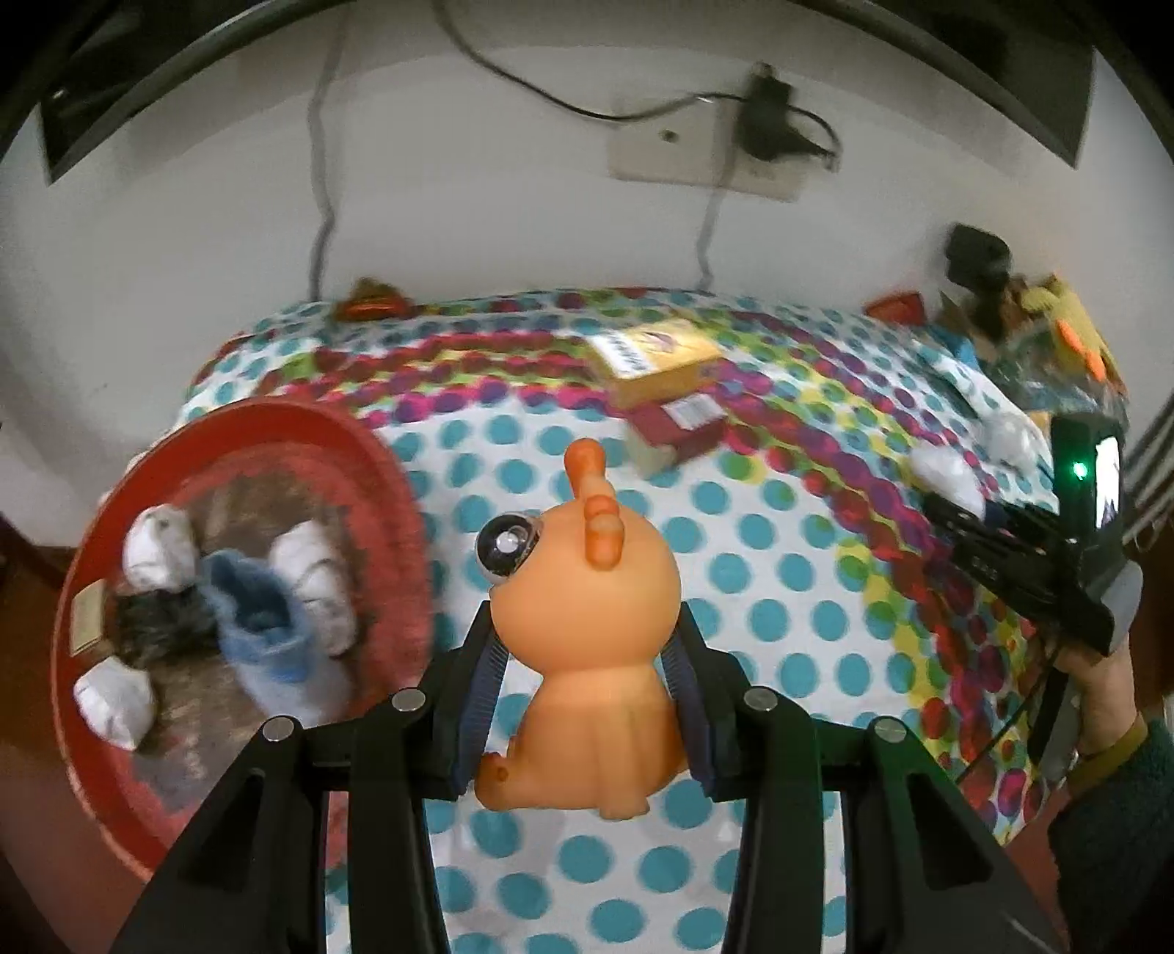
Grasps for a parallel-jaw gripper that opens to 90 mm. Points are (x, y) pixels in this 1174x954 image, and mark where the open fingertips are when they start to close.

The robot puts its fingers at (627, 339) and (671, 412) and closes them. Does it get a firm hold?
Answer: Yes

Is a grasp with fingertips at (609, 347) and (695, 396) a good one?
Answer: Yes

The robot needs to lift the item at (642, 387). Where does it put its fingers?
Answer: [[577, 357], [685, 402]]

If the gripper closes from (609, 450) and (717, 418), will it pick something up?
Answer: Yes

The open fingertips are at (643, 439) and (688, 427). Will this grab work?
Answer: No

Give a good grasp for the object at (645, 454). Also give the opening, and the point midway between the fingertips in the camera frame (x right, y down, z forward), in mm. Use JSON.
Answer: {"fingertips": [[609, 423], [662, 495]], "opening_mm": 62, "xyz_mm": [30, -24, 272]}

